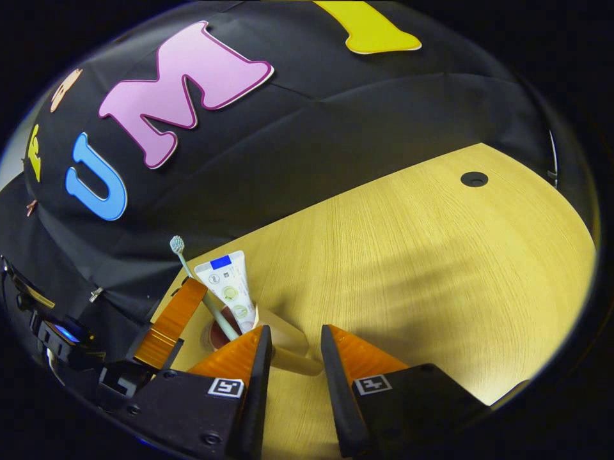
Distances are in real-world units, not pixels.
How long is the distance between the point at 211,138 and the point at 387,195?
39.3cm

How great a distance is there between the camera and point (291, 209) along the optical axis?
0.538 metres

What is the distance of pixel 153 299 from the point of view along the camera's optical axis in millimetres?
706

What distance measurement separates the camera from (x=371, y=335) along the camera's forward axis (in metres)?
0.202

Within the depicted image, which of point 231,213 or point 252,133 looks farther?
point 231,213

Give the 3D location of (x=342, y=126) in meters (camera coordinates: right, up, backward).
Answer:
(0.076, 0.239, -0.368)

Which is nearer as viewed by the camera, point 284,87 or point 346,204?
point 284,87

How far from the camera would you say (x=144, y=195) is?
44.3 cm

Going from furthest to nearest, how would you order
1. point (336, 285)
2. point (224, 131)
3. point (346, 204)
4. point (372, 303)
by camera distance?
point (346, 204) > point (224, 131) > point (336, 285) > point (372, 303)

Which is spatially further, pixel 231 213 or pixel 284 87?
pixel 231 213

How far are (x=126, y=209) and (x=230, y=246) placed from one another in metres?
0.388

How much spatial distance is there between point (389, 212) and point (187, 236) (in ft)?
1.958

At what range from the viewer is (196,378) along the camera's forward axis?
5.9 cm

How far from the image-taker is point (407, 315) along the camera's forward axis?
0.646 feet

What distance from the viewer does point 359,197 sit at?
443 mm

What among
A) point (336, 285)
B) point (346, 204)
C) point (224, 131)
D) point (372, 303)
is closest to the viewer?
point (372, 303)

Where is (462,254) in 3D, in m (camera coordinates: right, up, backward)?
(0.207, -0.034, -0.212)

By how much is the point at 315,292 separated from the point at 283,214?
307 mm

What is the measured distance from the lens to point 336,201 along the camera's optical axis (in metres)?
0.482

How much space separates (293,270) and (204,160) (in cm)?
33.8

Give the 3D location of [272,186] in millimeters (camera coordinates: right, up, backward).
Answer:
(-82, 120, -478)

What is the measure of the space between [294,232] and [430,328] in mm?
355

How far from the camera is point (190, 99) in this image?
284 mm
